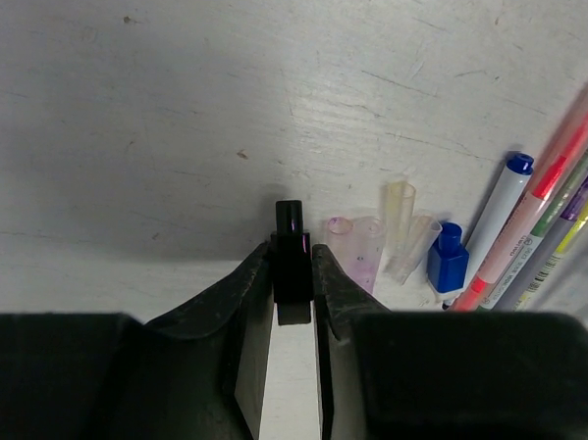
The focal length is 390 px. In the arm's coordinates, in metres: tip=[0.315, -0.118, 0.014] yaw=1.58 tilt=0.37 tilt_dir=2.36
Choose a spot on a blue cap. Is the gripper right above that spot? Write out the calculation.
Blue cap: pixel (520, 163)
Going straight down, the gripper lands at: (291, 247)
Offset right in the picture ≈ 0.087 m
Offset up in the picture ≈ 0.030 m
Picture right, in the arm's axes = (cos(yaw), sin(yaw)) = (cos(1.58), sin(1.58)) = (-0.009, 1.000)
Picture up, in the arm's axes = (-sin(yaw), cos(yaw)) = (-1.000, -0.009)
Move = offset right × picture right + offset up × picture up = 0.087 × (-0.009, 1.000) + 0.030 × (-1.000, -0.009) = (-0.031, 0.087) m
Target = tip + move = (0.315, -0.118) + (-0.031, 0.087) = (0.284, -0.031) m
Distance to move = √((-0.031)² + 0.087²) = 0.092 m
Lined up (within 0.02 m)? 0.092 ≥ 0.02, so no
